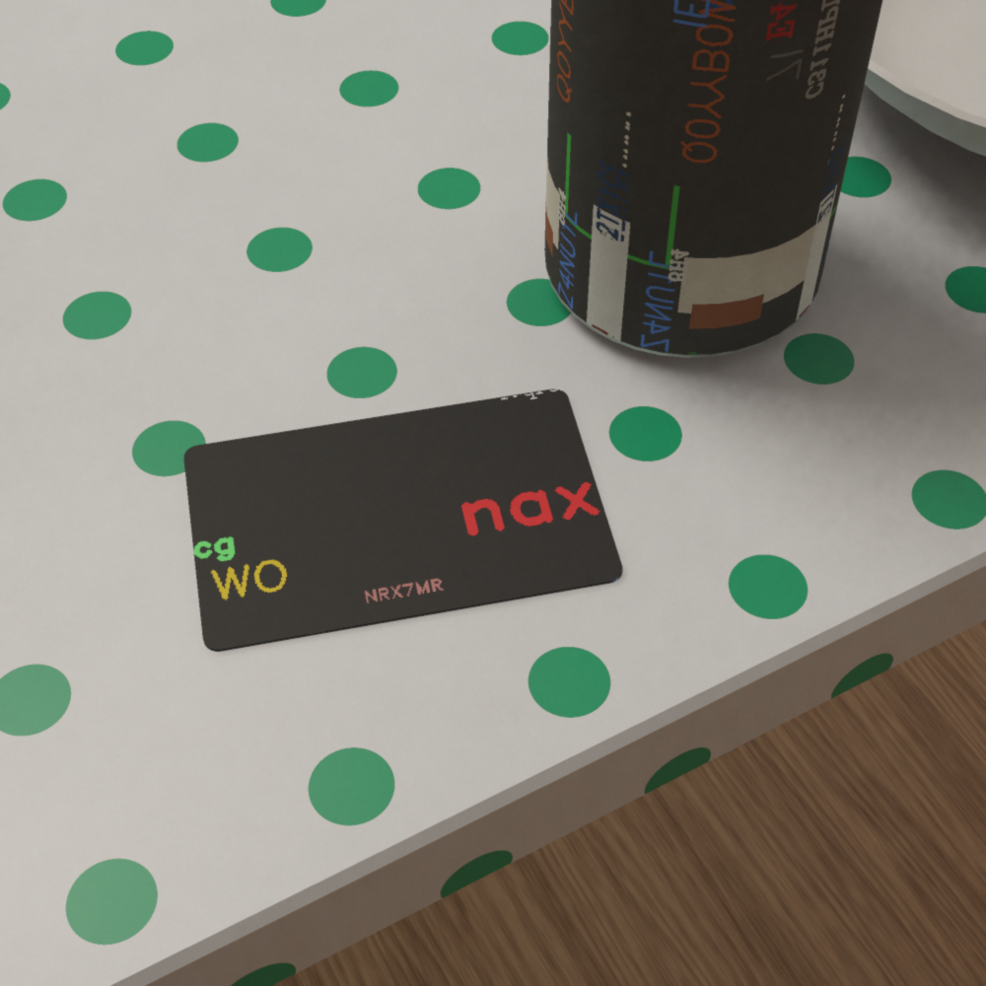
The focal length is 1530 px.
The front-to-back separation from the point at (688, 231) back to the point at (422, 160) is 7.9 cm.
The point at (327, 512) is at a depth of 32.4 cm.
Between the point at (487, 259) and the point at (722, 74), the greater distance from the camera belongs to the point at (487, 259).
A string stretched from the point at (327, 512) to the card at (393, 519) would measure 1.4 cm.
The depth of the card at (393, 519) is 32.2 cm.
